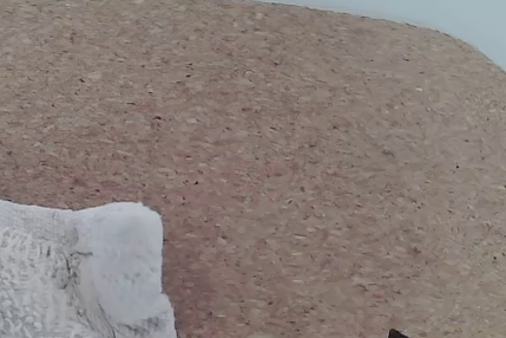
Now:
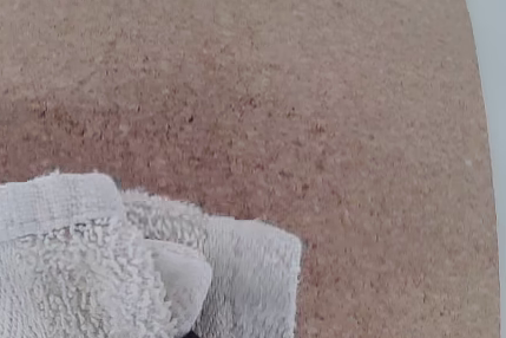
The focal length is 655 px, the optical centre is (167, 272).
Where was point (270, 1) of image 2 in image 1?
[322, 263]
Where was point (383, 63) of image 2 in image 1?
out of view
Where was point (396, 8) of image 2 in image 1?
[491, 235]
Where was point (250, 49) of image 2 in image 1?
out of view
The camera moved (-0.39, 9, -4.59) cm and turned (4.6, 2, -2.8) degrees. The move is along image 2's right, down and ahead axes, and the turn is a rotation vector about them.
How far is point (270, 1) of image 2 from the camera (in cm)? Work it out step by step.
Same point in image 1: (322, 263)
Lens distortion: too large to triangulate
Depth by eye ≈ 17.6 cm
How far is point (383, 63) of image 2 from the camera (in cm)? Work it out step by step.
Same point in image 1: out of view, so can't triangulate
Depth by eye ≈ 17.5 cm
